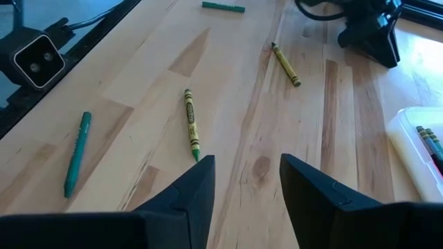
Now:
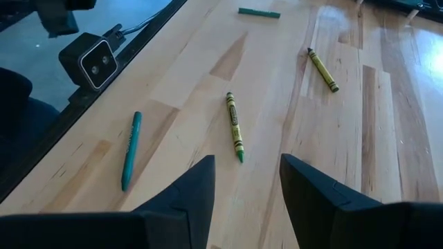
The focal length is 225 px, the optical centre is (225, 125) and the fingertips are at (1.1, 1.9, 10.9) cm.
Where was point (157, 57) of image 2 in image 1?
[112, 53]
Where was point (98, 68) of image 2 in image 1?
[39, 65]
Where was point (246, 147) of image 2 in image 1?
[202, 146]
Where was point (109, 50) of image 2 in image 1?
[52, 45]
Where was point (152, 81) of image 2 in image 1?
[106, 79]
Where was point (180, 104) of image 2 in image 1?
[135, 103]
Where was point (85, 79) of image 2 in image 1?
[23, 77]
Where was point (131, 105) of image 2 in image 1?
[80, 105]
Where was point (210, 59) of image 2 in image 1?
[170, 55]
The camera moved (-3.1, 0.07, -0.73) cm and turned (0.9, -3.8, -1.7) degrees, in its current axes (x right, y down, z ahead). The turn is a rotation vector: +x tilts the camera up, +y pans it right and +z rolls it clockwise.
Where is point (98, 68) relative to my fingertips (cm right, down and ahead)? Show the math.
Same point in image 1: (39, 65)
Lens distortion: small
Corrected for the turn = (39, 65) rotated by (-0.9, 3.8, 1.7) degrees = (65, 67)
Disparity in x = 65 - 98 = -33 px
Pixels from centre = 65 - 225 = -160 px
Depth = (focal length * move right - pixels from centre * move ahead) / disparity = (225 * (-3.1) - (-160) * (-0.73)) / (-33) = (-697.5 - 116.8) / (-33) = -814.3 / (-33) = 24.7 cm
Right of the camera ~ -14.0 cm
Down from the camera ~ -6.4 cm
Offset = (right, down, depth) - fingertips = (-14.0, -6.4, 24.7) - (1.1, 1.9, 10.9) = (-15.1, -8.3, 13.8) cm
Between the fingers? no
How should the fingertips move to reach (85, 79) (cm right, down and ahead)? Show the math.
Same point in image 1: (23, 77)
Lens distortion: small
Corrected for the turn = (23, 77) rotated by (-0.9, 3.8, 1.7) degrees = (50, 78)
Disparity in x = 50 - 85 = -35 px
Pixels from centre = 50 - 225 = -175 px
Depth = (focal length * move right - pixels from centre * move ahead) / disparity = (225 * (-3.1) - (-175) * (-0.73)) / (-35) = (-697.5 - 127.75) / (-35) = -825.25 / (-35) = 23.6 cm
Right of the camera = (x - centre x) * depth / focal length = (85 - 225) * 23.6 / 225 = -14.7 cm
Down from the camera = (y - centre y) * depth / focal length = (79 - 125) * 23.6 / 225 = -4.8 cm
Offset = (right, down, depth) - fingertips = (-14.7, -4.8, 23.6) - (1.1, 1.9, 10.9) = (-15.8, -6.7, 12.7) cm
Between the fingers? no
